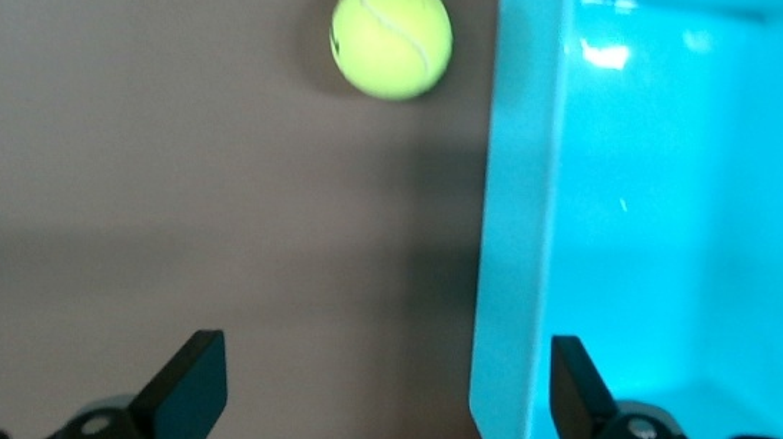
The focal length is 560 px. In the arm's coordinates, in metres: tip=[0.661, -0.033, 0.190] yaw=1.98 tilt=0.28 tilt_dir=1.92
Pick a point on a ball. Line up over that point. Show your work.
Ball: at (391, 35)
Where the gripper would land: (323, 204)
Offset right in the image: about 0.027 m
Offset up in the image: about 0.098 m
Image right, in the arm's axes = (cos(yaw), sin(yaw)) = (cos(1.98), sin(1.98)) = (-0.398, 0.917)
Image up, in the arm's axes = (-sin(yaw), cos(yaw)) = (-0.917, -0.398)
Move = offset right * image right + offset up * image up = 0.027 * (-0.398, 0.917) + 0.098 * (-0.917, -0.398) = (-0.101, -0.014) m
Target = tip + move = (0.661, -0.033) + (-0.101, -0.014) = (0.560, -0.047) m
Length of the move = sqrt((-0.101)^2 + (-0.014)^2) = 0.102 m
Lined up already (within 0.02 m)? 0.102 >= 0.02, so no
